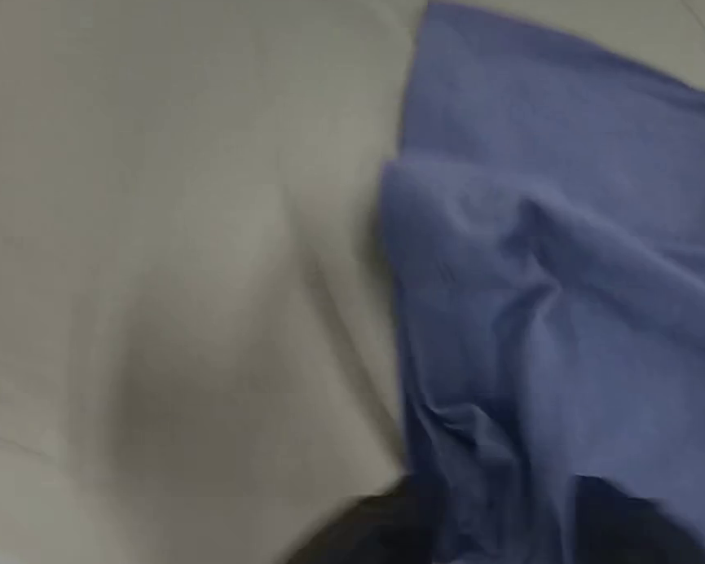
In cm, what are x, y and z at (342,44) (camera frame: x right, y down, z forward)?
(-1.2, -12.6, 23.1)

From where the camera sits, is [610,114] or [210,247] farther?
[610,114]

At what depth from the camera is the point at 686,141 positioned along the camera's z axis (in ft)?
0.706

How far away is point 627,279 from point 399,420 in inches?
3.53

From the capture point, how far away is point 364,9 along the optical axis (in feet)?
0.812

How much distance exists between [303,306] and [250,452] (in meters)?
0.054

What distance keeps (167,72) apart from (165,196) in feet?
0.264

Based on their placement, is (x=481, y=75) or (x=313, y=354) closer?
(x=313, y=354)

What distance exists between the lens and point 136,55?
0.737 ft

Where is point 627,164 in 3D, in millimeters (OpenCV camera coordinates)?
(138, -64, 203)

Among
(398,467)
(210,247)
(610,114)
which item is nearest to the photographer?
(398,467)

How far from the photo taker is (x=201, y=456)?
0.144 m

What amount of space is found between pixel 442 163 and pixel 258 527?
0.153 m

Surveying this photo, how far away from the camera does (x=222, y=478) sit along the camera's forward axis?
0.141 metres

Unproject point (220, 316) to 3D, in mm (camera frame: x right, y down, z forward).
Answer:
(-48, 12, 165)

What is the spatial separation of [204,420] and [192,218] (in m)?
0.078

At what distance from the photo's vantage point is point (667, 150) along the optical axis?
21.0cm

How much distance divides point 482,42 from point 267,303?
0.614 ft

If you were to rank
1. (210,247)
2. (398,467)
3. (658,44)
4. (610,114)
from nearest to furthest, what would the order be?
(398,467) < (210,247) < (610,114) < (658,44)

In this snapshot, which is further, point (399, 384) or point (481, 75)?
point (481, 75)

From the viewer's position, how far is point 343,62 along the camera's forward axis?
0.224 metres

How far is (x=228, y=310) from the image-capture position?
0.544 ft

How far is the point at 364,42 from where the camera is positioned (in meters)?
0.232
